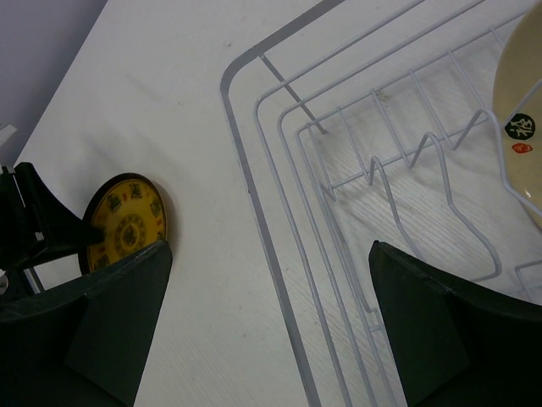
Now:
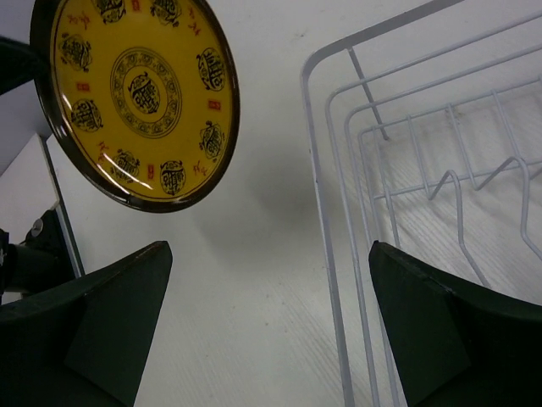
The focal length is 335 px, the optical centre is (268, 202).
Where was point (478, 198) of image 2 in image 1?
[416, 174]
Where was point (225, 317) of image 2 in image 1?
[204, 337]
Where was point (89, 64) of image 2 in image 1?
moved
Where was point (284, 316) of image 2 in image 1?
[259, 325]
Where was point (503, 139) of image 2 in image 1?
[428, 114]
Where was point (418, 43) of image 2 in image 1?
[337, 35]
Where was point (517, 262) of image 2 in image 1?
[460, 228]
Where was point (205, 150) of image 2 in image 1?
moved
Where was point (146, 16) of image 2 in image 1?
moved
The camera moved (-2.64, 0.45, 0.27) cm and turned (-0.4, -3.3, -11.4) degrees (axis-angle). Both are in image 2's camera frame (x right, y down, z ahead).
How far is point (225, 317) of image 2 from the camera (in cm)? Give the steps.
In image 1: (204, 337)
Lens distortion: small
Corrected for the turn = (204, 337) rotated by (0.4, 3.3, 11.4) degrees = (199, 320)
Disparity in x = 199 - 225 = -26 px
Pixels from centre = 199 - 268 = -69 px
Depth = (focal length * move right - pixels from centre * move ahead) / disparity = (335 * (-2.64) - (-69) * 0.27) / (-26) = (-884.4 - (-18.63)) / (-26) = -865.77 / (-26) = 33.3 cm
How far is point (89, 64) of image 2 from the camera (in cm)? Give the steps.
In image 1: it moved, so can't triangulate
Estimated depth: about 20.9 cm
